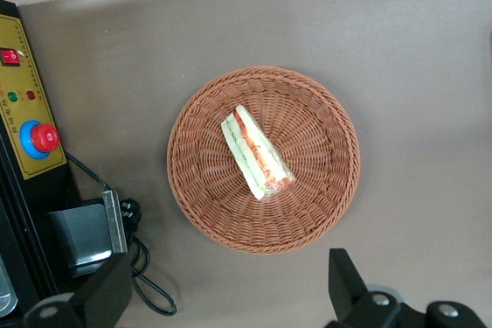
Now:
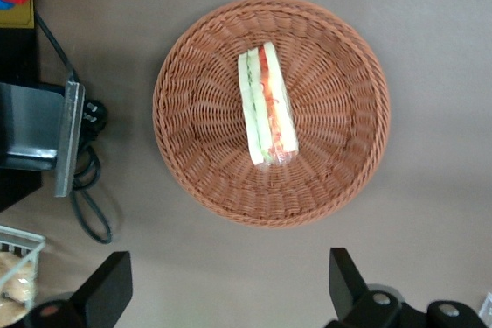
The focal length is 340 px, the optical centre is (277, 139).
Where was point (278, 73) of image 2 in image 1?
[253, 125]
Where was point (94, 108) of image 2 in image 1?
[128, 205]
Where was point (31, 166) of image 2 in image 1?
[95, 268]
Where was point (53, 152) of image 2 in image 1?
[109, 252]
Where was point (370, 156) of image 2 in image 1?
[350, 159]
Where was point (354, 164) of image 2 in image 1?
[342, 171]
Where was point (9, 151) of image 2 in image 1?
[76, 263]
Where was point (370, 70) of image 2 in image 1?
[320, 96]
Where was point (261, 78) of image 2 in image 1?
[242, 133]
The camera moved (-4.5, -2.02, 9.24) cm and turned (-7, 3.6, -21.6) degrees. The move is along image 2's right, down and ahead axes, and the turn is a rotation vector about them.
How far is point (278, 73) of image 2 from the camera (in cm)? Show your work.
Same point in image 1: (253, 125)
Lens distortion: small
Corrected for the turn = (253, 125) rotated by (7, -3.6, 21.6) degrees = (246, 72)
Shift in x = 246 - 278 = -32 px
Pixels from centre = 246 - 277 = -31 px
Depth = (focal length * move right - pixels from centre * move ahead) / shift = (340 * (-4.5) - (-31) * 9.24) / (-32) = (-1530 - (-286.44)) / (-32) = -1243.56 / (-32) = 38.9 cm
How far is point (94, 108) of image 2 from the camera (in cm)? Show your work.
Same point in image 1: (128, 205)
Lens distortion: small
Corrected for the turn = (128, 205) rotated by (7, -3.6, 21.6) degrees = (97, 100)
Shift in y = 100 - 108 = -8 px, too small to triangulate
Depth ≈ 45.5 cm
